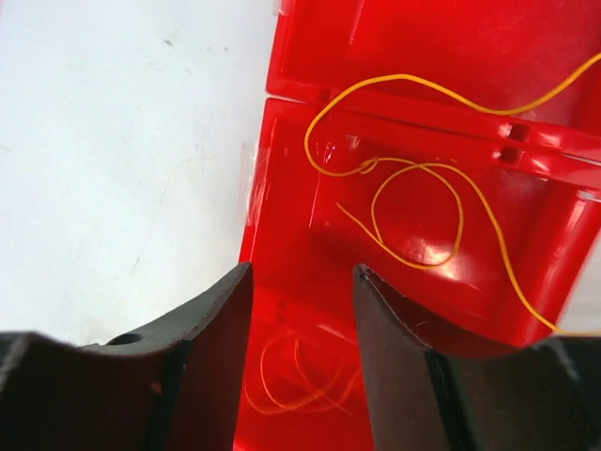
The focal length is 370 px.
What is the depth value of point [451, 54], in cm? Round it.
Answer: 22 cm.
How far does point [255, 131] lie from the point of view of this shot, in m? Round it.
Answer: 0.29 m.
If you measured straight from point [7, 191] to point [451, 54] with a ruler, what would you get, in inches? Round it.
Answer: 21 in.
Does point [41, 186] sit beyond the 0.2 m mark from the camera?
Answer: Yep.
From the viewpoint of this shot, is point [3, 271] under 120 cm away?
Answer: Yep.
